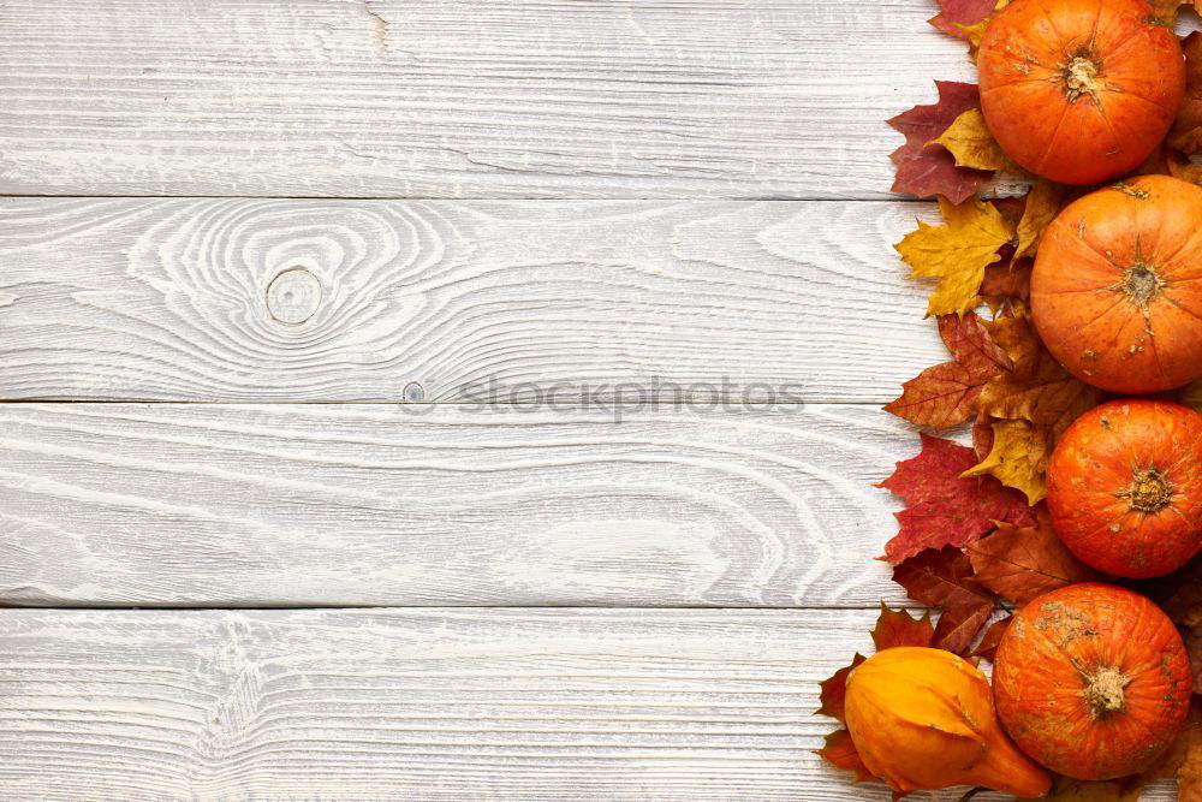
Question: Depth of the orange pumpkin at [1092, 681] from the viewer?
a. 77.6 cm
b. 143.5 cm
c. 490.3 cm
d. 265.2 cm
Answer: a.

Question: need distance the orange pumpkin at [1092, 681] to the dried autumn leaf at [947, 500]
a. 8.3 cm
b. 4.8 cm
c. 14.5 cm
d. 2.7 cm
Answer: c.

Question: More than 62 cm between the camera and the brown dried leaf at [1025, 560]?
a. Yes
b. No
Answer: a.

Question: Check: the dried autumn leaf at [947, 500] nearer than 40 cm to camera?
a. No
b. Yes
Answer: a.

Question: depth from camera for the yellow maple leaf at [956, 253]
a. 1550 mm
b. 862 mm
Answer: b.

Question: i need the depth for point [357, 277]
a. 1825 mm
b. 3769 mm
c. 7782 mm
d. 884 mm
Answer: d.

